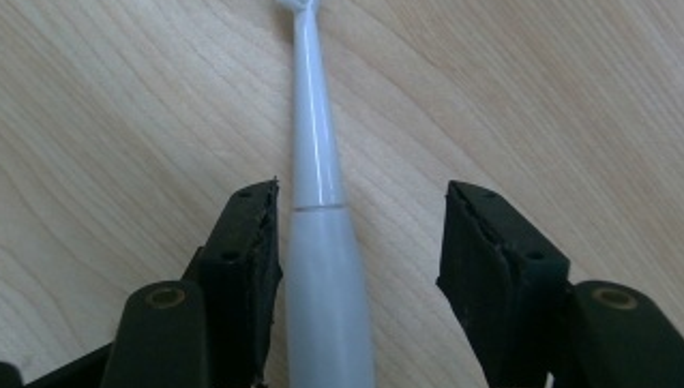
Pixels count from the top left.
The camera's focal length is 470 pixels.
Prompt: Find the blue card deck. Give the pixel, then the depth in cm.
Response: I can't see the blue card deck here.

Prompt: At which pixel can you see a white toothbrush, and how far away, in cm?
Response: (318, 198), 13cm

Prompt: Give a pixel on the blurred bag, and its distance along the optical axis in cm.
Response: No blurred bag in view, so I can't say.

